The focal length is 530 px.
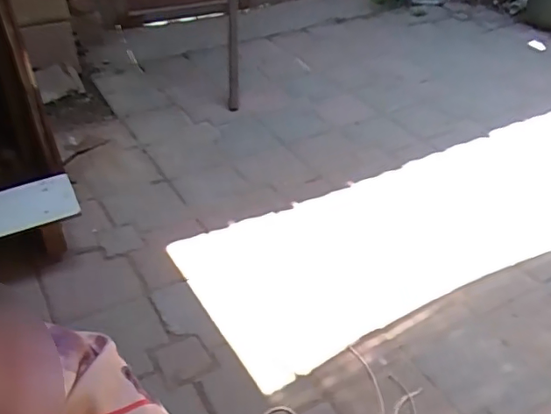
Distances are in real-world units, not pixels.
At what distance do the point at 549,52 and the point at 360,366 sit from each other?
2067 mm

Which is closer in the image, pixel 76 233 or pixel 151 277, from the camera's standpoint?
pixel 151 277

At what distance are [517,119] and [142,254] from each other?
1.405 m

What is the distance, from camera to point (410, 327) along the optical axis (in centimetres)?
116.5

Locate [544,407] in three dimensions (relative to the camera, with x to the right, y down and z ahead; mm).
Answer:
(512, 382, 1030)

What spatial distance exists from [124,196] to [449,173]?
100.9cm

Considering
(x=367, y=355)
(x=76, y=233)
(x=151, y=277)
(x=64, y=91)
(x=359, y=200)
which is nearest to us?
(x=367, y=355)

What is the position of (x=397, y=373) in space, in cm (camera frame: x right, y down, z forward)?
(24.2, 33.1, 106.8)

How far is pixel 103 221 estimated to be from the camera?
1448 millimetres

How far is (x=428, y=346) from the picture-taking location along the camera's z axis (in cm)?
112.9

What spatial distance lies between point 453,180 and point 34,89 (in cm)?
125.7

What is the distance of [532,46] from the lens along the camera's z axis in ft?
8.340

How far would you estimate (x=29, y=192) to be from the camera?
1.288m

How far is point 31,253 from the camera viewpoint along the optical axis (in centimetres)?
126.3

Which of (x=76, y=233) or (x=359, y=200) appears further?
(x=359, y=200)

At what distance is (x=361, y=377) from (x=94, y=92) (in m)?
1.531

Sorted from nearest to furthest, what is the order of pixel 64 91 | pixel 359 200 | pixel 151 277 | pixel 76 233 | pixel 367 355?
pixel 367 355, pixel 151 277, pixel 76 233, pixel 359 200, pixel 64 91

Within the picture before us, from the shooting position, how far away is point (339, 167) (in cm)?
167.2

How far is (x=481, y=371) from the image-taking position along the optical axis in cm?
109.0

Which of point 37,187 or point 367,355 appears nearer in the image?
point 367,355

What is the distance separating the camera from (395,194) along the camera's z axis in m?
1.665

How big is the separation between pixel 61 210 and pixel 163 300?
0.323 meters

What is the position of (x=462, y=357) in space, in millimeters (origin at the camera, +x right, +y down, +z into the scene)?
(387, 312, 1116)
